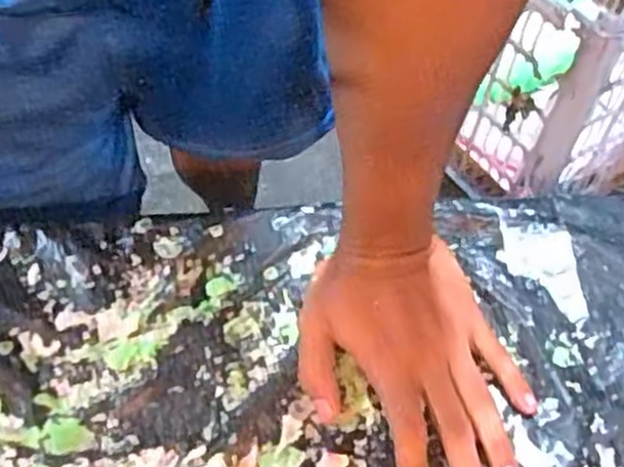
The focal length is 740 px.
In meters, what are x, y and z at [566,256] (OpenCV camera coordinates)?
(0.178, 0.016, 0.498)

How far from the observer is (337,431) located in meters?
0.459

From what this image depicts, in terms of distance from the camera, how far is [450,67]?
0.333 m

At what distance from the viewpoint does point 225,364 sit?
0.483 metres

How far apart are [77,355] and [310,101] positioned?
0.387m

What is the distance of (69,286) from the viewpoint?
51.9 centimetres

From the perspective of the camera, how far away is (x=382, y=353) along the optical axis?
1.451ft

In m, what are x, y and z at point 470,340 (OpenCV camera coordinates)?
(0.102, 0.067, 0.460)

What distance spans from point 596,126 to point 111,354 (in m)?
0.480

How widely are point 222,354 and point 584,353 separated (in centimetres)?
23.2

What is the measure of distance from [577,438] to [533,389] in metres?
0.039

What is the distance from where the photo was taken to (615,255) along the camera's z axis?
1.641ft

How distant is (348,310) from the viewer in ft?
1.484

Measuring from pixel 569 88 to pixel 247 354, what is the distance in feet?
1.216

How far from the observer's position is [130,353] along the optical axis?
487 mm

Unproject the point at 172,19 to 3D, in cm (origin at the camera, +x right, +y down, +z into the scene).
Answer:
(-10.0, -15.9, 56.6)

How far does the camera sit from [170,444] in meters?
0.454
